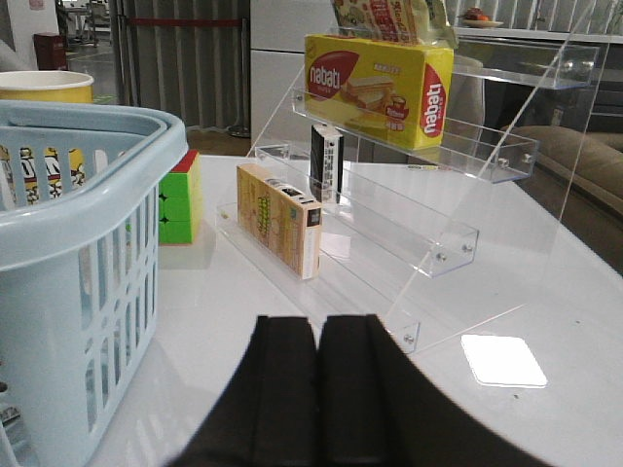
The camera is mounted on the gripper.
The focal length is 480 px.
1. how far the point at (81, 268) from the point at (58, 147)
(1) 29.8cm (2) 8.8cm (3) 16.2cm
(3) 16.2cm
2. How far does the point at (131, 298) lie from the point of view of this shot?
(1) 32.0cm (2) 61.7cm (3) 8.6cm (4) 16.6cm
(1) 32.0cm
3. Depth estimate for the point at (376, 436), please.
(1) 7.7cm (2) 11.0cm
(1) 7.7cm
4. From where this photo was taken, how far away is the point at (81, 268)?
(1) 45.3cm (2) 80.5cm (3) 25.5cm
(3) 25.5cm
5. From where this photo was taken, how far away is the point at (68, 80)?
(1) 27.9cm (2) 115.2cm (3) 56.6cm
(3) 56.6cm
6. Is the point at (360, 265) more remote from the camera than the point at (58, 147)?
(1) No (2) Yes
(2) Yes
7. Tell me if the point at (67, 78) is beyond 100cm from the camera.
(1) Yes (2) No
(2) No
